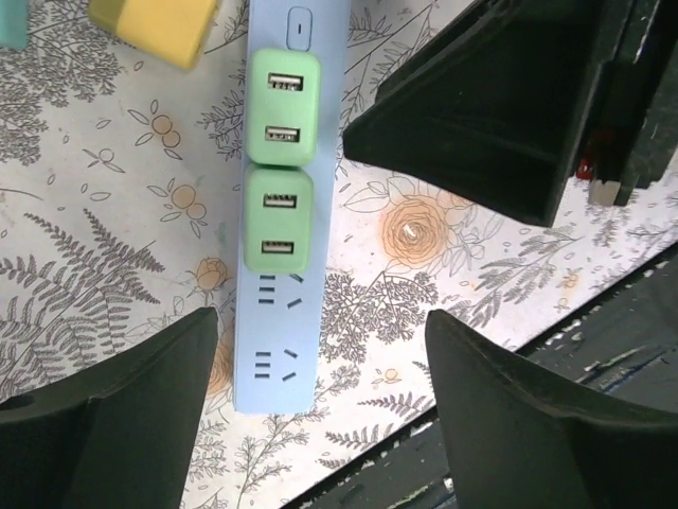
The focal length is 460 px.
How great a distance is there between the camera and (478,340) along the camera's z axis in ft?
0.364

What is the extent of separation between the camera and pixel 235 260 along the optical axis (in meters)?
0.249

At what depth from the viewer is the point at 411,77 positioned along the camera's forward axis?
0.146 meters

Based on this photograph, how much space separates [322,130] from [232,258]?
8.6 cm

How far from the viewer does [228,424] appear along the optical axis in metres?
0.274

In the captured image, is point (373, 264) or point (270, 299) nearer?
point (270, 299)

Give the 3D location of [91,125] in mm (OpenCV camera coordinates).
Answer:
(-121, -63, 219)

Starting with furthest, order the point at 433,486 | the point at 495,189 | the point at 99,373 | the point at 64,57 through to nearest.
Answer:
the point at 433,486
the point at 64,57
the point at 495,189
the point at 99,373

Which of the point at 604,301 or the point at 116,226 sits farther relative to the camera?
the point at 604,301

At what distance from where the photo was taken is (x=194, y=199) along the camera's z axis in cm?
23.7

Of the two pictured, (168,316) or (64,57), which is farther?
(168,316)

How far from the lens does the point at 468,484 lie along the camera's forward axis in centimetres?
10.6

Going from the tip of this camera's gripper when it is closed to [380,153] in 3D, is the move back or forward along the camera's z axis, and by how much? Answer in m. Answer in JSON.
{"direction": "forward", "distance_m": 0.020}

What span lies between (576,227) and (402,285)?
0.378ft

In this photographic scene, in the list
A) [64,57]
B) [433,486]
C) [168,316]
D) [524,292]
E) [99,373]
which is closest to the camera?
[99,373]

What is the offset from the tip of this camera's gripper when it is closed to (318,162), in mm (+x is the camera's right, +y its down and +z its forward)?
(-4, -63, 65)

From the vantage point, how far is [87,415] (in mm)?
69

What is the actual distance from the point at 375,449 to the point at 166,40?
0.264m

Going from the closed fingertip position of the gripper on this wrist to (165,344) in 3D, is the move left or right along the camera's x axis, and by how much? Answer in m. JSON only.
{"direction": "left", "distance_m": 0.035}

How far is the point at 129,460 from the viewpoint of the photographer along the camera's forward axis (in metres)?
0.084

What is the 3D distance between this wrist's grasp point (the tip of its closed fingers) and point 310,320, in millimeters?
89

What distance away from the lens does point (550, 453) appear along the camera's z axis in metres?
0.068

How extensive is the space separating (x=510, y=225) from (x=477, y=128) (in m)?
0.143

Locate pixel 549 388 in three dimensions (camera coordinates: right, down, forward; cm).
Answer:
(3.8, 2.5, 8.3)

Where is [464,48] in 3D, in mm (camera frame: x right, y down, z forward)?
(36, -59, 131)

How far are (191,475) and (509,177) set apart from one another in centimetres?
25.4

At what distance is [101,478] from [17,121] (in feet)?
0.676
